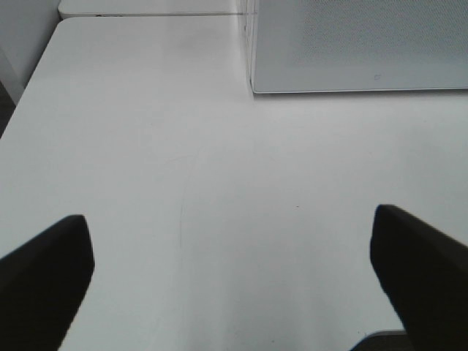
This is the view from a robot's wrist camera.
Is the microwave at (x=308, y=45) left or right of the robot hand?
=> right
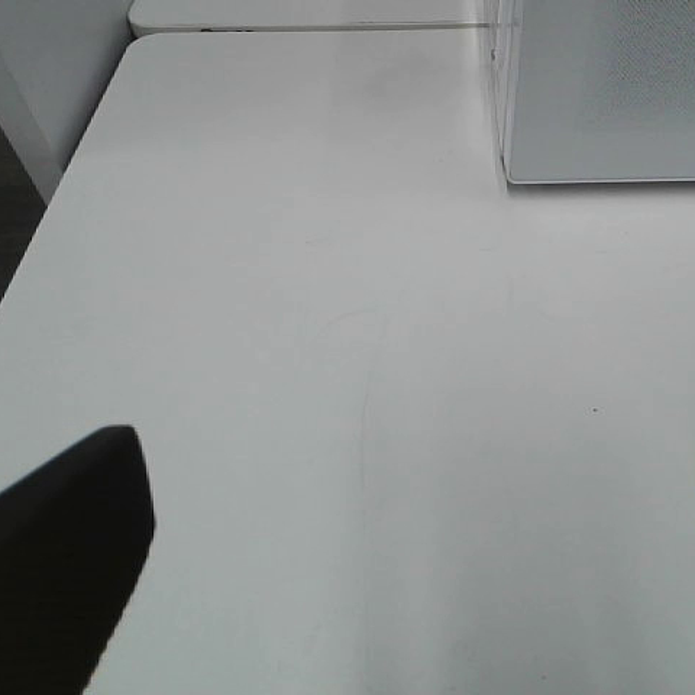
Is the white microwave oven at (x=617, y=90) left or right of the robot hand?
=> right
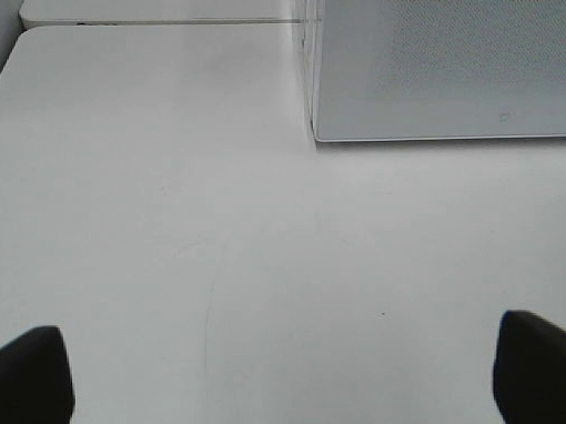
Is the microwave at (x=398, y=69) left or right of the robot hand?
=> right
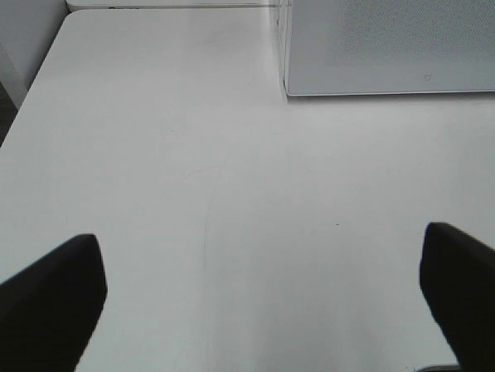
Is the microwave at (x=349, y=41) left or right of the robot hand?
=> right
